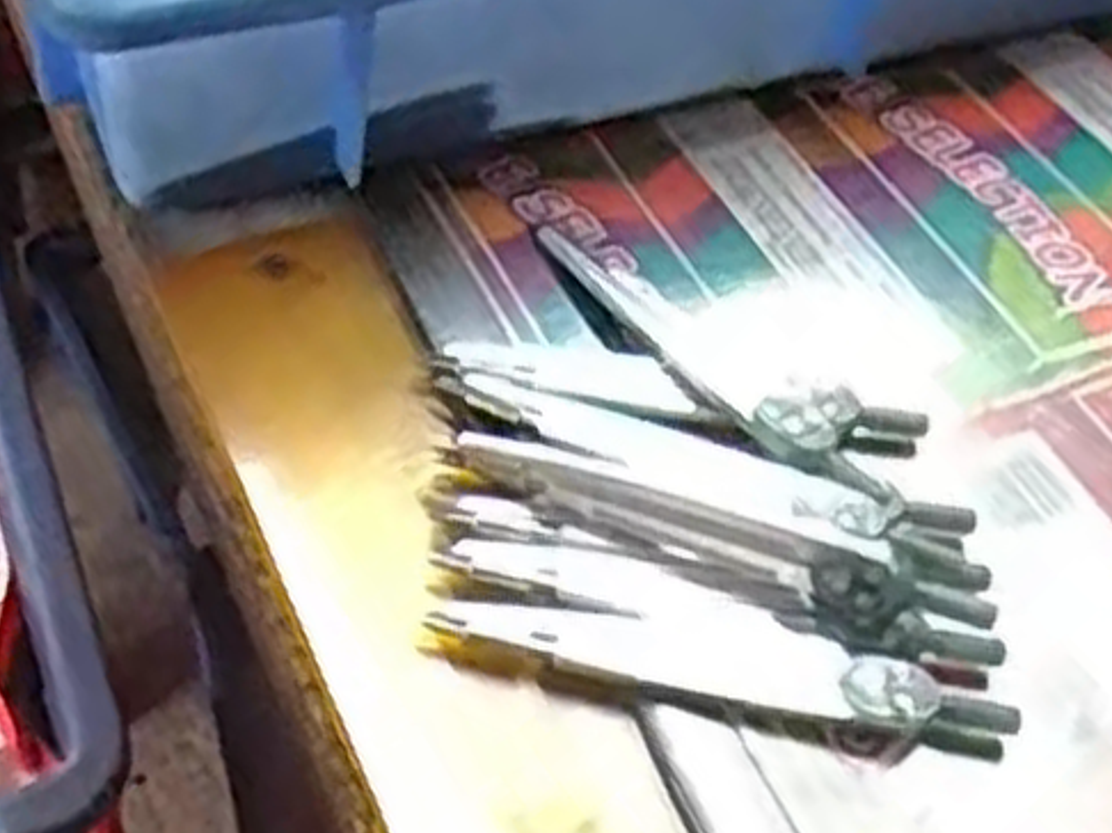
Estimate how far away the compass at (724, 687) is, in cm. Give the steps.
Endpoints: (442, 607), (1021, 727)
Real span ≈ 11.5 cm
Span in the image = sqrt((1021 - 442)^2 + (727 - 607)^2) = 591 px
Focal length ≈ 1550 px
Depth = focal length * real span / span in the image = 1550 * 11.5 / 591 = 30.2 cm
